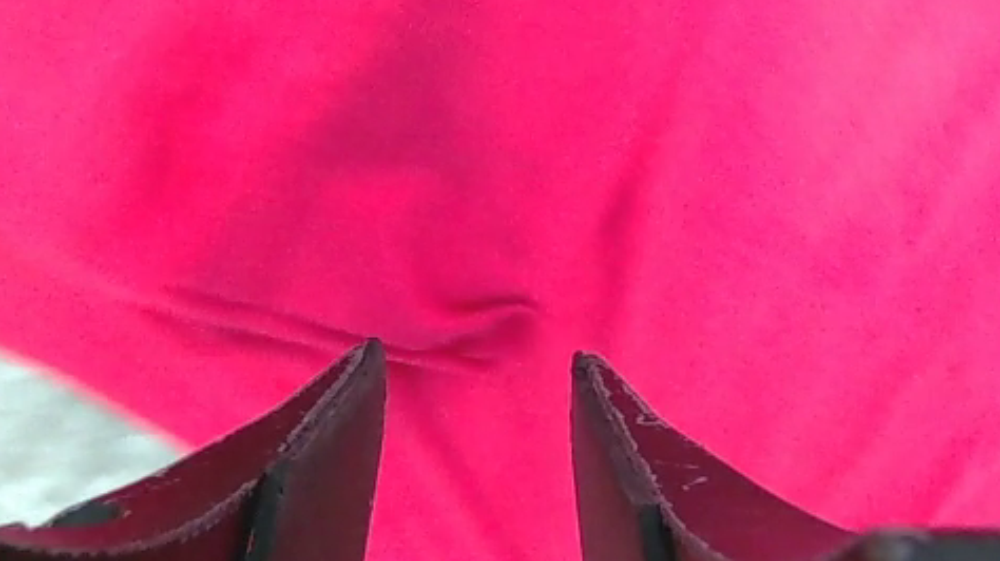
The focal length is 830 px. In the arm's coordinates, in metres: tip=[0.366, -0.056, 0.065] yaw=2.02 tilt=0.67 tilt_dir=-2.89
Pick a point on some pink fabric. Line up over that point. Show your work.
Pink fabric: pixel (754, 81)
Going straight down, the gripper lands at: (454, 295)
Offset right in the picture ≈ 0.074 m
Offset up in the picture ≈ 0.051 m
Picture right, in the arm's axes = (cos(yaw), sin(yaw)) = (cos(2.02), sin(2.02)) = (-0.434, 0.901)
Picture up, in the arm's axes = (-sin(yaw), cos(yaw)) = (-0.901, -0.434)
Move = offset right × picture right + offset up × picture up = 0.074 × (-0.434, 0.901) + 0.051 × (-0.901, -0.434) = (-0.078, 0.045) m
Goal = tip + move = (0.366, -0.056) + (-0.078, 0.045) = (0.288, -0.011) m
Length of the move = √((-0.078)² + 0.045²) = 0.090 m
Already lined up (within 0.02 m)? 0.090 ≥ 0.02, so no
